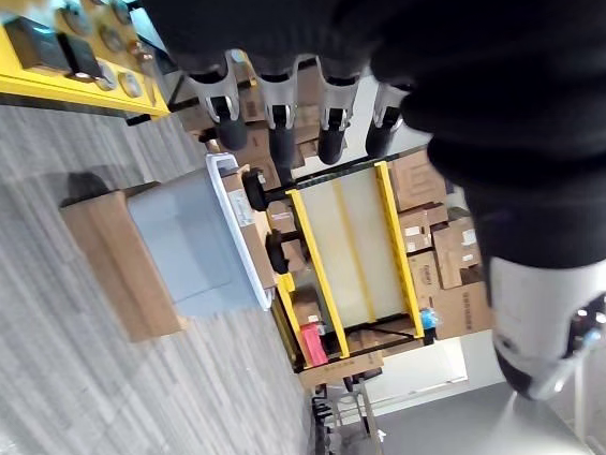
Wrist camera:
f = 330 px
<question>Distance of the surface at [127, 44] from the lens? (in cm)</question>
<answer>130 cm</answer>
<question>Checking: how far is the surface at [154, 202] from my camera right now? (in cm)</question>
<answer>99 cm</answer>
<question>Check the photo: how much farther is the surface at [222, 352] than the surface at [188, 13]? (in cm)</question>
<answer>172 cm</answer>
<question>Which is further into the scene, the surface at [476, 220] or the surface at [289, 149]?</question>
<answer>the surface at [289, 149]</answer>
<question>What depth does the camera see the surface at [48, 273] at? (in cm)</question>
<answer>85 cm</answer>
<question>Distance of the surface at [289, 149] relative to the surface at [48, 273]? (in cm)</question>
<answer>90 cm</answer>
